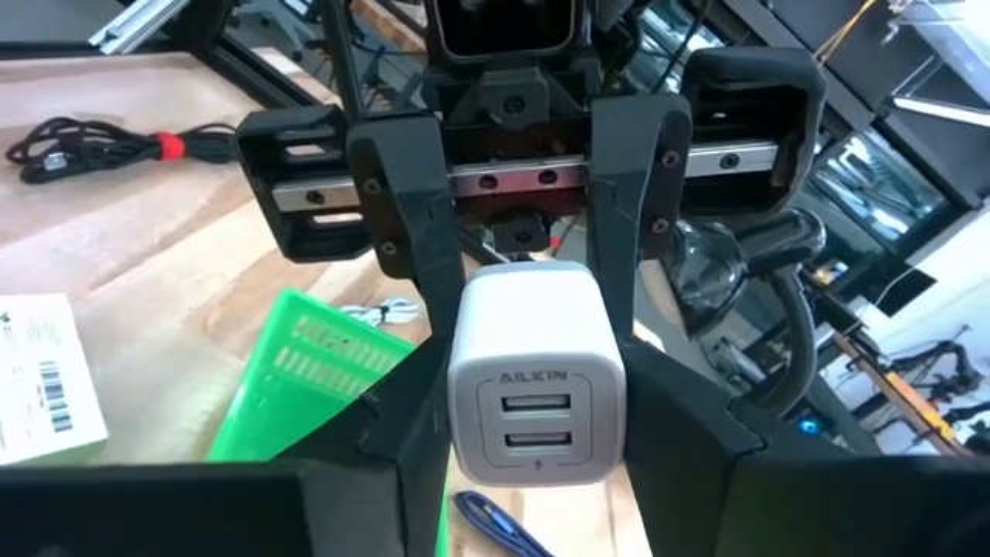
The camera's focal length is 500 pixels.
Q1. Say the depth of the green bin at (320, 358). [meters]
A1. 0.316 meters

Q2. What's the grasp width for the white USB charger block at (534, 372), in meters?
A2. 0.029 meters

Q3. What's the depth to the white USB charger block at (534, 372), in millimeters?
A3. 84 millimeters

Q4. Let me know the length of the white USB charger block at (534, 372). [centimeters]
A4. 4.6 centimeters

